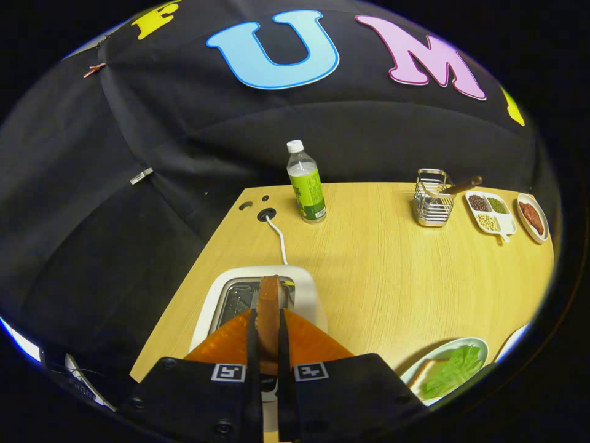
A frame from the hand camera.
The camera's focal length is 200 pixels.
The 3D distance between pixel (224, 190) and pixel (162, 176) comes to 12 inches.
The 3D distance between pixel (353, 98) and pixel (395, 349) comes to 24 inches.
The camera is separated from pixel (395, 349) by 9 inches.
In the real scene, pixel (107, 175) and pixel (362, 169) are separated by 36 inches, point to point.
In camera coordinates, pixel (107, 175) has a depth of 20 inches.
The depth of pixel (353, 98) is 16 inches.
